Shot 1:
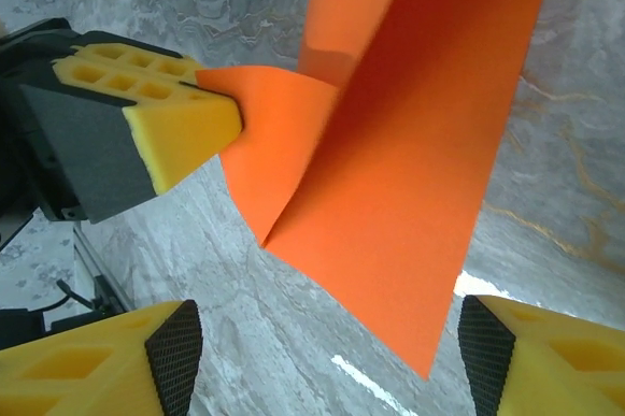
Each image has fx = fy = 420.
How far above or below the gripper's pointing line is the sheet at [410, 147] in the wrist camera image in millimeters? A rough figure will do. up 16
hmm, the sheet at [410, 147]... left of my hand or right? right
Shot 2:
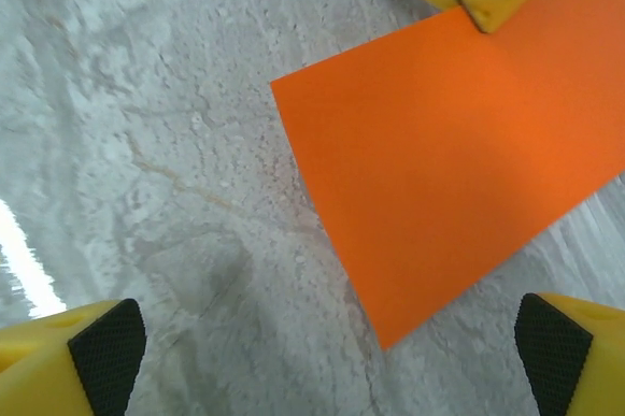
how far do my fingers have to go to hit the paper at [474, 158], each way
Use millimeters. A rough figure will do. right 56, up 4 and forward 75
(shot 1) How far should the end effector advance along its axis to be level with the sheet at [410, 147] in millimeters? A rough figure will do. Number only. 56
